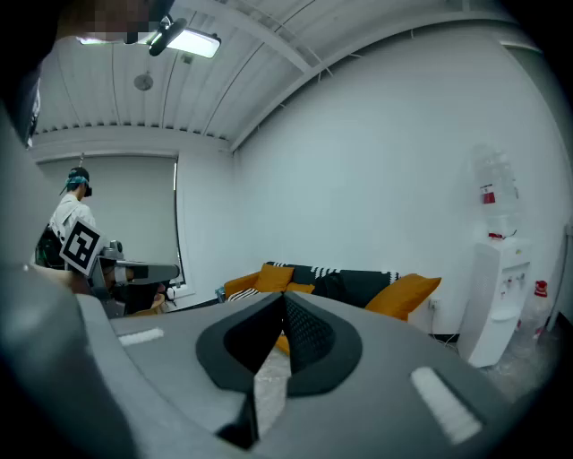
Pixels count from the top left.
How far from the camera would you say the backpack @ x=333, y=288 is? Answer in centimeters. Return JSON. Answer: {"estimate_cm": 71.1}
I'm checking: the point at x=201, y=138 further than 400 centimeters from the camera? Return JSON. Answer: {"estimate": false}
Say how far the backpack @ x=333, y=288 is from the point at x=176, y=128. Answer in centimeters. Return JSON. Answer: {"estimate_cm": 323.9}
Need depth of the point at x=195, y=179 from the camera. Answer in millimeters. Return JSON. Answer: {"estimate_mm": 2077}
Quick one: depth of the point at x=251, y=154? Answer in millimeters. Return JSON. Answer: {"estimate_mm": 2259}
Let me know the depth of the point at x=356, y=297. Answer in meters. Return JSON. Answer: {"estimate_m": 1.017}
